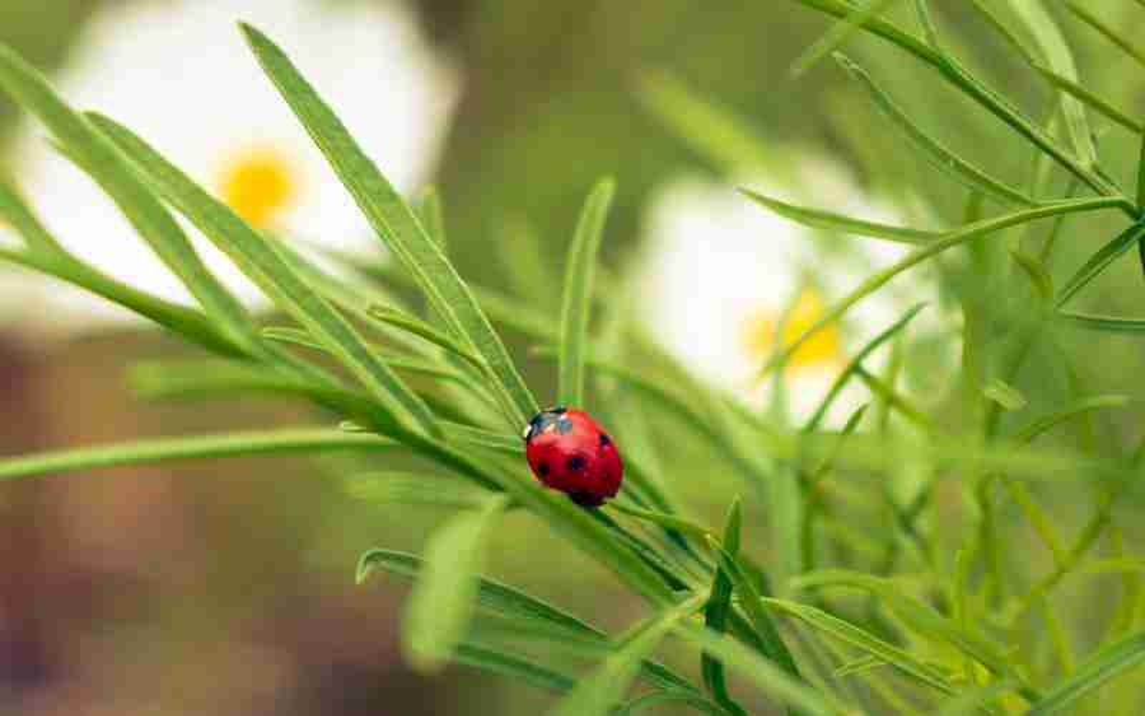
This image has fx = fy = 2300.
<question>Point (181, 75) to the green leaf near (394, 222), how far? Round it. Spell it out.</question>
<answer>Twenty-eight centimetres</answer>
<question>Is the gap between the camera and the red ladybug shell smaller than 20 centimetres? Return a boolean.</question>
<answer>True</answer>
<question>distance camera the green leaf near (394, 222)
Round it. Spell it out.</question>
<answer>Fourteen centimetres</answer>
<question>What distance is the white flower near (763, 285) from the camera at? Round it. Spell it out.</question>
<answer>Thirty-five centimetres</answer>
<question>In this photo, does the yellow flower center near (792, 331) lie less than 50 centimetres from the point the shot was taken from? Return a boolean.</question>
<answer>True</answer>
